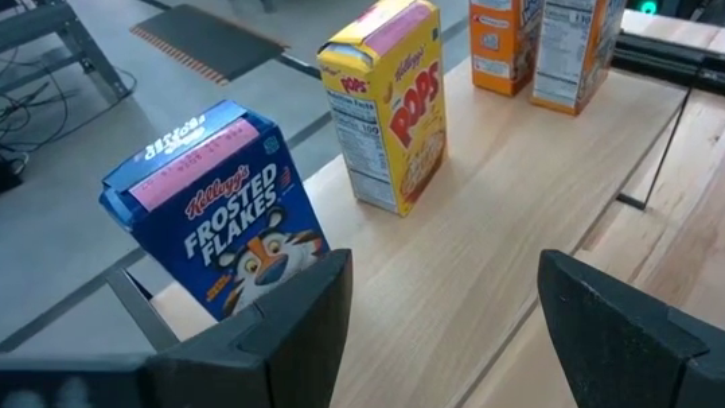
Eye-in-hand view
From which side should air be blown at the blue cereal box located at (207, 198) to move it away from the photo's middle, left or right?

right

To drag the blue cereal box located at (207, 198) toward the middle of the image, which side of it do you hold, left or right?

right

